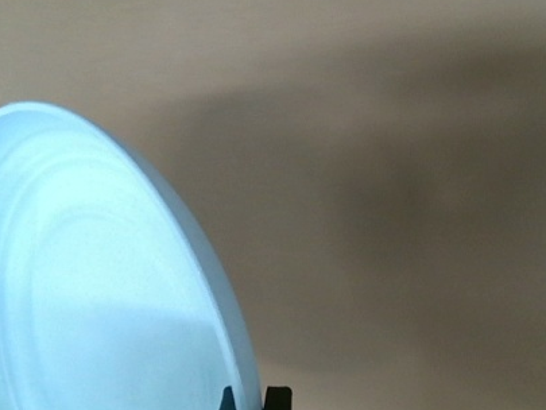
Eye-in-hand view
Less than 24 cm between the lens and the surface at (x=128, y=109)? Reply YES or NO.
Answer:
NO
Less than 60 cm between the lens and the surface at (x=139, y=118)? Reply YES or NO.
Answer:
YES
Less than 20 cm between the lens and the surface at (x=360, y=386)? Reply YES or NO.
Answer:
NO
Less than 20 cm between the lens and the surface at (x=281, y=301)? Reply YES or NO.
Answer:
NO
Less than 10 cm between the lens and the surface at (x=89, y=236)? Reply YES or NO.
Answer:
NO
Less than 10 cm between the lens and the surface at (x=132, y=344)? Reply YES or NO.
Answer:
NO
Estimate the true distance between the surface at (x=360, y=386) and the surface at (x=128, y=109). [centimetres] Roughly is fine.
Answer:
25 cm
